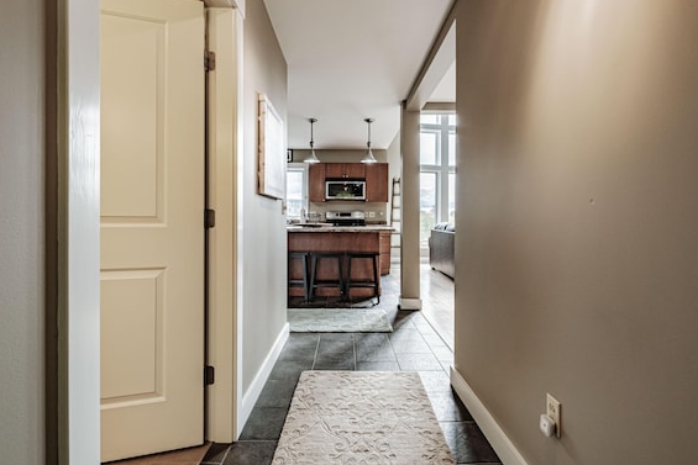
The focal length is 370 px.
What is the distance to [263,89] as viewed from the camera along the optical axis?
234 centimetres

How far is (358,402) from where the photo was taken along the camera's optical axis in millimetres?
2033

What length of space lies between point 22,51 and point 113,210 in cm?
107

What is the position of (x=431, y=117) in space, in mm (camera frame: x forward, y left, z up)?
(8790, -1978, 2751)

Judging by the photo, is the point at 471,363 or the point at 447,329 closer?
the point at 471,363

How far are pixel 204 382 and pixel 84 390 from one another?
1.03 metres

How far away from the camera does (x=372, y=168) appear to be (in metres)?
7.78

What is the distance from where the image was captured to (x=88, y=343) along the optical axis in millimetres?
741

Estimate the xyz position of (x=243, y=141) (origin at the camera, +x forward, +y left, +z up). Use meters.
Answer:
(1.85, 0.53, 0.46)

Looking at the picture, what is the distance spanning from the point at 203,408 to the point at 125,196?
1.00 meters

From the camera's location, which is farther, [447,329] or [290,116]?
[290,116]

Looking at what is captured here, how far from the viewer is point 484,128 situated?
177 cm

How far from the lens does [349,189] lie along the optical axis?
7772 mm

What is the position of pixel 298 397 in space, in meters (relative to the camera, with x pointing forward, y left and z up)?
(2.10, 0.29, -0.93)

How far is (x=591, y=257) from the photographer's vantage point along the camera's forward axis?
3.31 ft

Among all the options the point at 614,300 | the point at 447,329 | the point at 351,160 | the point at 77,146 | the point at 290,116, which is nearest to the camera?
the point at 77,146

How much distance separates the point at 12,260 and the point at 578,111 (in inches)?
53.0

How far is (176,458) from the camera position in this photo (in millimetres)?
1587

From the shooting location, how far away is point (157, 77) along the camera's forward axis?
1.58 meters

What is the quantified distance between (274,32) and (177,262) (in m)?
1.93

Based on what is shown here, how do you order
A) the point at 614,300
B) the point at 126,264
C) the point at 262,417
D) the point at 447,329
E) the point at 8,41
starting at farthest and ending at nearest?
the point at 447,329 > the point at 262,417 > the point at 126,264 > the point at 614,300 > the point at 8,41

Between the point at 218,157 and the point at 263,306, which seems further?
the point at 263,306

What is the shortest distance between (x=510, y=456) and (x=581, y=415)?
54cm
